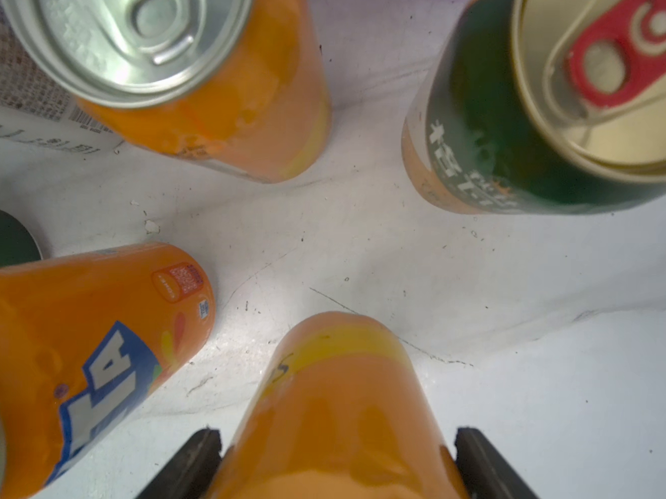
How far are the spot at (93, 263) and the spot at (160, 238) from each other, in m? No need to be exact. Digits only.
0.07
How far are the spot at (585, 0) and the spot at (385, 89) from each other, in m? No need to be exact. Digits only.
0.12
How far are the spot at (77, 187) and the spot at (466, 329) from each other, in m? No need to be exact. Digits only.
0.23
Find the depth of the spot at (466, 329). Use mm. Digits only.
185
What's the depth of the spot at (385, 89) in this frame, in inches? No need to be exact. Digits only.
7
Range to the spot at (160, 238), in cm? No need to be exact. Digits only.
19
